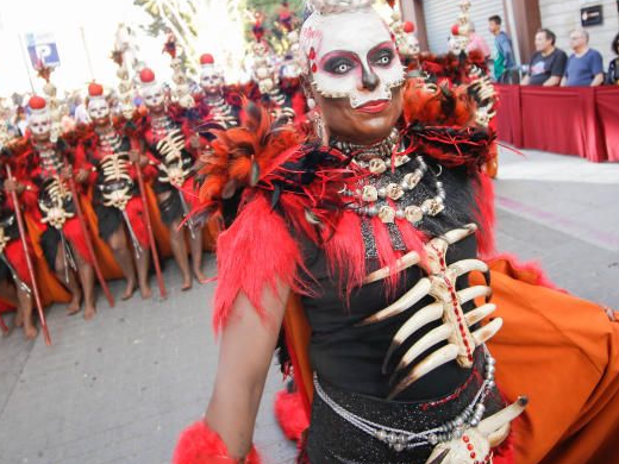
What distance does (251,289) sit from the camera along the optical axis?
1312 mm

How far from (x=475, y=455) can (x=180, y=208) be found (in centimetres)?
468

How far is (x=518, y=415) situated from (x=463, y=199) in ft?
2.16

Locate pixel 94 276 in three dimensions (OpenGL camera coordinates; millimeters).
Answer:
(-2403, -469, -6074)

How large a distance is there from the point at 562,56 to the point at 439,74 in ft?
11.4

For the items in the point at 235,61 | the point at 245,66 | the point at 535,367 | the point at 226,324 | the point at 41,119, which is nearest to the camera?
the point at 226,324

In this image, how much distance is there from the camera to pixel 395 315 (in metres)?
1.44

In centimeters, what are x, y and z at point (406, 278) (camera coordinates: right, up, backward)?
(25, -11, -144)

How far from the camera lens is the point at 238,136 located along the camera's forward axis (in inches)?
60.2

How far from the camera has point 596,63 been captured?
7.53 metres

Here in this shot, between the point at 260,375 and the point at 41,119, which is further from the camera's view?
the point at 41,119

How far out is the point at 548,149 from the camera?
26.4ft

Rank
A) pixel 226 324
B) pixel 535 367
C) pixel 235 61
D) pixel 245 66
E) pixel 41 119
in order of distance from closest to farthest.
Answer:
pixel 226 324 < pixel 535 367 < pixel 41 119 < pixel 245 66 < pixel 235 61

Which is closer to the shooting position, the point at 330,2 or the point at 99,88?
the point at 330,2

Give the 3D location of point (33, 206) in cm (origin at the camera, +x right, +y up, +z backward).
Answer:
(-271, 27, -525)

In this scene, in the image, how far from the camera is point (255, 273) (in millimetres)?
1320

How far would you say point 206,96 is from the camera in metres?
6.44

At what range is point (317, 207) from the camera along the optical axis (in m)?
1.40

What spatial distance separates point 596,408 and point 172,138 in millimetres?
4690

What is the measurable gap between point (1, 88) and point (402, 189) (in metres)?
36.2

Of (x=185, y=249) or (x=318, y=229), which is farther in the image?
(x=185, y=249)

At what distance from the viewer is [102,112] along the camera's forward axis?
5854 millimetres

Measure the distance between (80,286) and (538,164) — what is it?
6.06m
